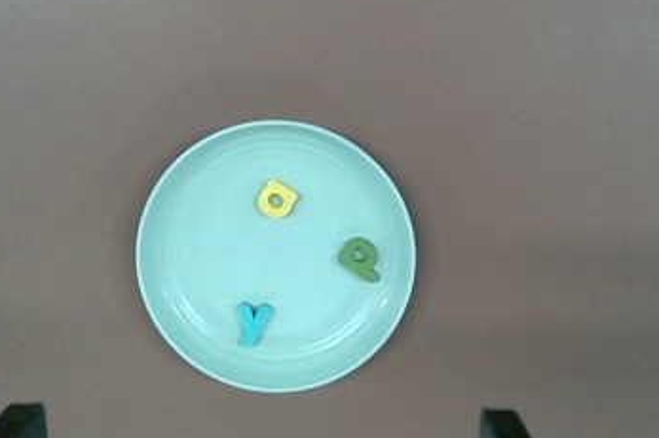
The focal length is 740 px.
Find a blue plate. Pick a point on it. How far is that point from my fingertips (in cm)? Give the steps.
Where the fingertips would meet: pixel (269, 425), depth ≈ 16.4 cm
Blue plate: pixel (264, 289), depth ≈ 54.5 cm
Forward = object depth − fingertip depth = 54.5 − 16.4 = 38.1 cm
Right of the fingertips ≈ -2.9 cm
Down from the fingertips ≈ 3.7 cm
Total distance = √(forward² + right² + down²) = √(38.1² + (-2.9)² + 3.7²) = 38.4 cm
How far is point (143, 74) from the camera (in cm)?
53.3
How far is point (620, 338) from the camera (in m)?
0.552
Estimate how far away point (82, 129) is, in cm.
53.8
